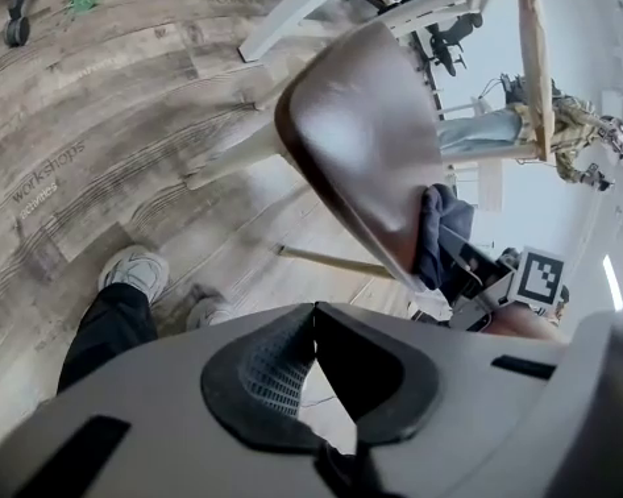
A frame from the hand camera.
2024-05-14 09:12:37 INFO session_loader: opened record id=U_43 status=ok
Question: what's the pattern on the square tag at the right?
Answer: It has a blocky black and white marker pattern.

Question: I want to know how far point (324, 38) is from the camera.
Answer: 24 inches.

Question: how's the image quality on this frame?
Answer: bright, a bit soft, with wide-angle distortion

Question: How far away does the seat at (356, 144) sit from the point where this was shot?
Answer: 6 inches.

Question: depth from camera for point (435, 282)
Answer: 10 inches.

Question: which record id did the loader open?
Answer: The loader opened record id U_43.

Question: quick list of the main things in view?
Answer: chair, dark cloth, gripper fingers, marker tag, shoes, wood floor, people

